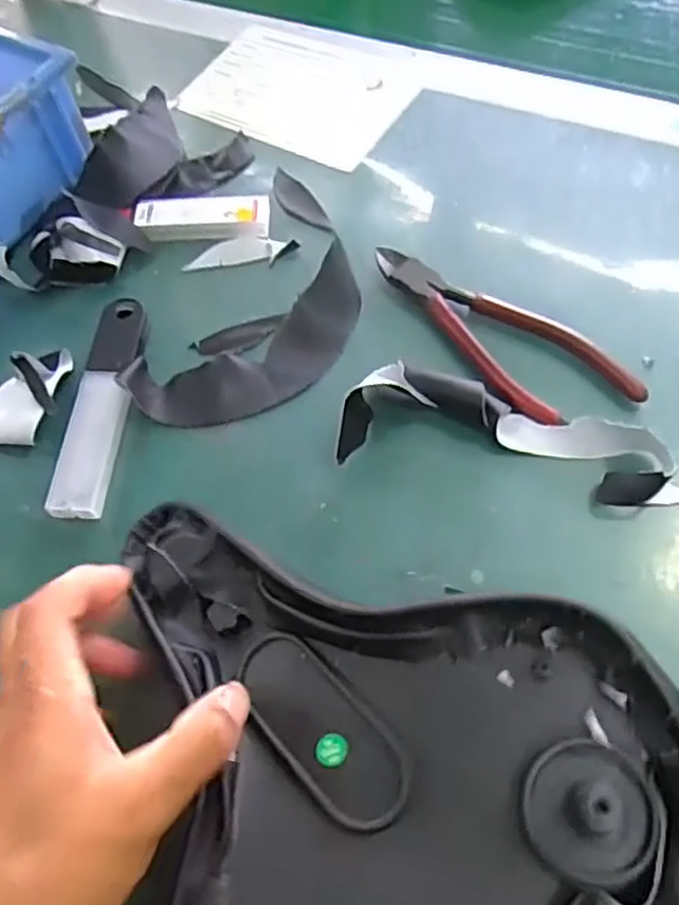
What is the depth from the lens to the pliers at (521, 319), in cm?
37.9
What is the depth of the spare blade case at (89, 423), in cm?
37.1
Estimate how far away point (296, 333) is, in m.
0.39
